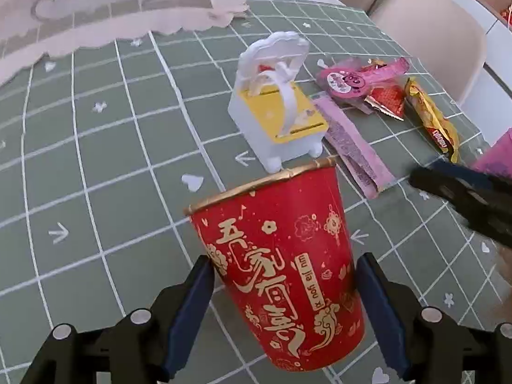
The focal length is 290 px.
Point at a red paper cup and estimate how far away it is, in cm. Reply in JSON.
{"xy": [275, 238], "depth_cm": 9.3}
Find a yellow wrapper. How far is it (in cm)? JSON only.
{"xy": [442, 131], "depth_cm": 28.2}
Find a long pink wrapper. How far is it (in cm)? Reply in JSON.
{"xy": [370, 173], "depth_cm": 23.4}
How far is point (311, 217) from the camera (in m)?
0.10
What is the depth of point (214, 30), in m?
0.29
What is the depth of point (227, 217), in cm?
9.5
